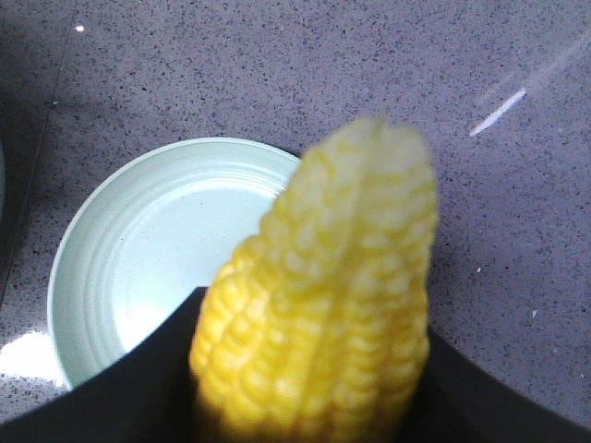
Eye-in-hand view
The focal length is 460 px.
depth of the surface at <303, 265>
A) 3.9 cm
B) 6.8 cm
B)
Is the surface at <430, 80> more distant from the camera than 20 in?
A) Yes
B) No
B)
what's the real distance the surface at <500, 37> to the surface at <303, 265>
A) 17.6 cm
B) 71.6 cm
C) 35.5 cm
C)
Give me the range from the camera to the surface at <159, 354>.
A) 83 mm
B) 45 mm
A)
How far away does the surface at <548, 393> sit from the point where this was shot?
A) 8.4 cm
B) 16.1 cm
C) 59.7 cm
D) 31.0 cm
D)
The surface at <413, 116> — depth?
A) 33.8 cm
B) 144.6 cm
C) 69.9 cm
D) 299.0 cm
A)
